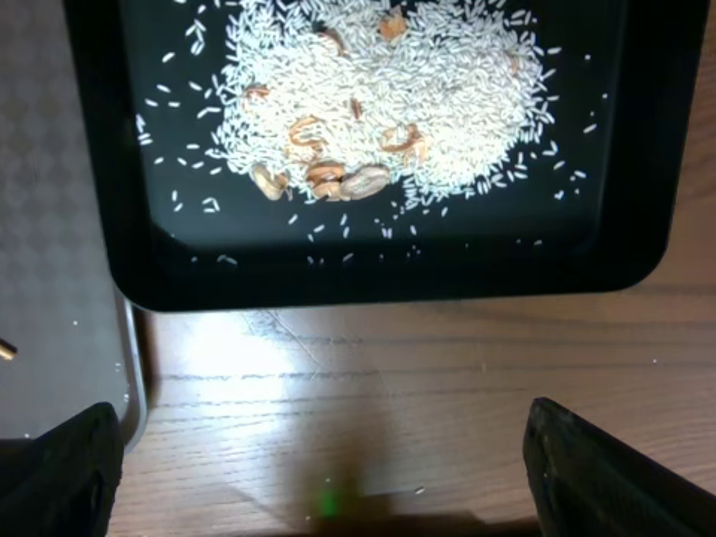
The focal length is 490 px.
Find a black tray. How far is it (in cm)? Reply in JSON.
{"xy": [648, 224], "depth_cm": 24.1}
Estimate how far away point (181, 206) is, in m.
0.264
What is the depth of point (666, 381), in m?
0.301
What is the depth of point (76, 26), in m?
0.217
